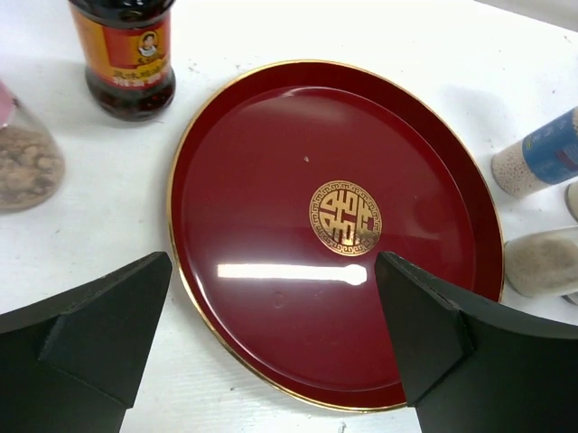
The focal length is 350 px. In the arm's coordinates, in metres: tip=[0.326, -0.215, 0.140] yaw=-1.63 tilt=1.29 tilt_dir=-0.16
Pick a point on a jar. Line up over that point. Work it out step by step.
Jar: at (123, 33)
Spot straight below the gripper: (222, 304)
Offset right in the image: about -0.083 m
Offset up in the image: about 0.139 m
Image right, in the arm's axes = (cos(yaw), sin(yaw)) = (cos(-1.63), sin(-1.63)) = (-0.059, -0.998)
Image up, in the arm's axes = (-sin(yaw), cos(yaw)) = (0.998, -0.059)
Move = offset right * image right + offset up * image up = -0.083 * (-0.059, -0.998) + 0.139 * (0.998, -0.059) = (0.144, 0.075) m
Goal = tip + move = (0.326, -0.215) + (0.144, 0.075) = (0.470, -0.140) m
Length of the move = sqrt(0.144^2 + 0.075^2) = 0.162 m
Lined up before moving (within 0.02 m)? 0.162 >= 0.02, so no
